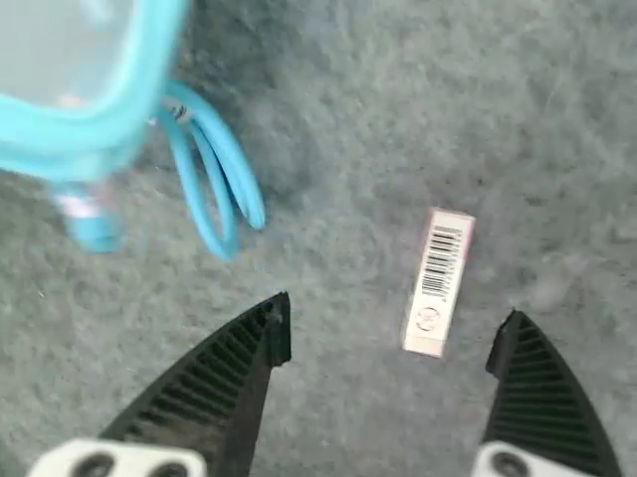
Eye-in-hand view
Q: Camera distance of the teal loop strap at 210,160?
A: I'd estimate 0.171 m.
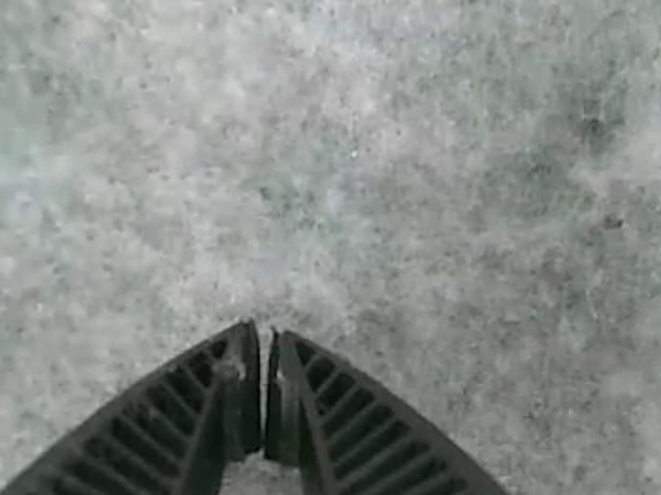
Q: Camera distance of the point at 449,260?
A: I'd estimate 0.149 m.
